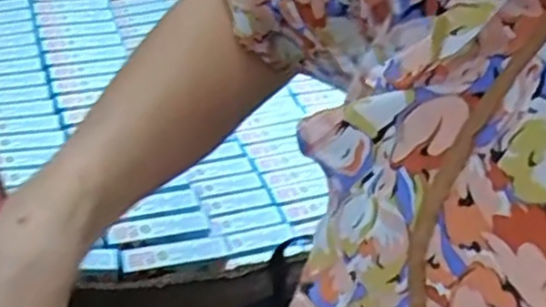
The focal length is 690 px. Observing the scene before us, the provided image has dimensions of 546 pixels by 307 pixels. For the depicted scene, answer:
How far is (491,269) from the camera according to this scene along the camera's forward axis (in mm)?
222

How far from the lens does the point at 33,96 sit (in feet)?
2.208

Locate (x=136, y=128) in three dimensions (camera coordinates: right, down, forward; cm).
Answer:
(-6.6, -1.2, 32.7)

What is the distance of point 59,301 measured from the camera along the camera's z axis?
26.9 cm

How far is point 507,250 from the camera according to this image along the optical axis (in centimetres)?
21.8

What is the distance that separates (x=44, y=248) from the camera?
0.885 ft

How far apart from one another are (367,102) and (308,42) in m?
0.135

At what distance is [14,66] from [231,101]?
0.406 m

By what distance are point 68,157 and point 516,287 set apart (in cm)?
19.1

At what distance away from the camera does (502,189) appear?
21.6cm

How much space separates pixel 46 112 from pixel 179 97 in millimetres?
351

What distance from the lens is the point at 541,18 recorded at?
218mm

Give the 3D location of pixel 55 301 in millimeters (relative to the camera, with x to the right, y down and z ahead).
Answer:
(-87, 60, 267)

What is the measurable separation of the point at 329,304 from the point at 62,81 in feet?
1.634

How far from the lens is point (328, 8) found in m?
0.346

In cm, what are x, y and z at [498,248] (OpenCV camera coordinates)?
(6.3, 2.7, 22.0)

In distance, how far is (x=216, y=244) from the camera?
0.592m
